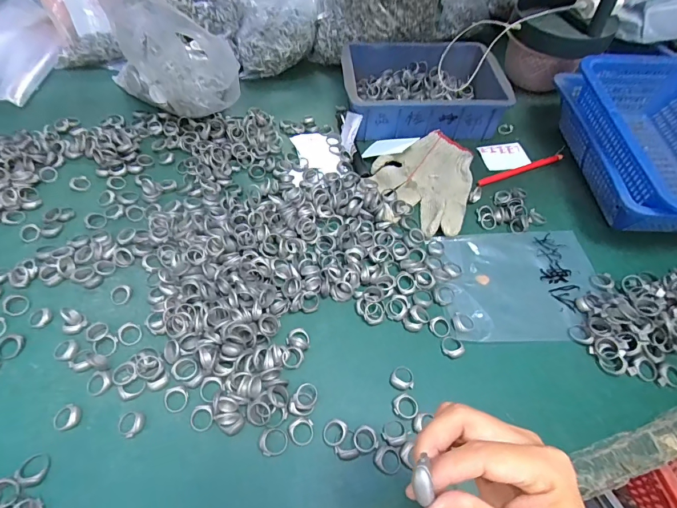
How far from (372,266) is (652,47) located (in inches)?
28.77

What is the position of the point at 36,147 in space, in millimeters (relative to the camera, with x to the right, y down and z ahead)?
(-426, -150, 546)

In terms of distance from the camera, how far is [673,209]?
1.421ft

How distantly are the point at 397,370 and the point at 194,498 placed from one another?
0.683 ft

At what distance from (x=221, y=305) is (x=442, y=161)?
1.245 ft

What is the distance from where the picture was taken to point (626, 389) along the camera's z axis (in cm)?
39.1

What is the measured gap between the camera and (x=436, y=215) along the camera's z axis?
1.635ft

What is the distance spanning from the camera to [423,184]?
0.549m

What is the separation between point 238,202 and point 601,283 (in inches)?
18.17

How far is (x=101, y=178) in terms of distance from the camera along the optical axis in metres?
0.535

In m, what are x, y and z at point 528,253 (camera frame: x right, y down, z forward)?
(0.241, 0.000, 0.491)

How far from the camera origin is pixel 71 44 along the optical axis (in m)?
0.673

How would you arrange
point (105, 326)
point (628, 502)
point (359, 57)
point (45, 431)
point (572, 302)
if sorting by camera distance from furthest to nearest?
point (628, 502) → point (359, 57) → point (572, 302) → point (105, 326) → point (45, 431)

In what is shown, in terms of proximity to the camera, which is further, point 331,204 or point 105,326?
point 331,204

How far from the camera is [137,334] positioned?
1.322 ft

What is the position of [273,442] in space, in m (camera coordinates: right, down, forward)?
(-0.058, 0.167, 0.344)

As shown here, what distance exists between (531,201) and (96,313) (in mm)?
556

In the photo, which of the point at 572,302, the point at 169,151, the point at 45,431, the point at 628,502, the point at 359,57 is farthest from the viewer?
the point at 628,502

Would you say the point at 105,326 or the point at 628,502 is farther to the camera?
the point at 628,502

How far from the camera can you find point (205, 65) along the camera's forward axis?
588 millimetres

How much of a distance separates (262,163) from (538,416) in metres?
0.456

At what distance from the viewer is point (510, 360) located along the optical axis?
1.322 ft

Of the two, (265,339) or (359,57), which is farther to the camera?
(359,57)
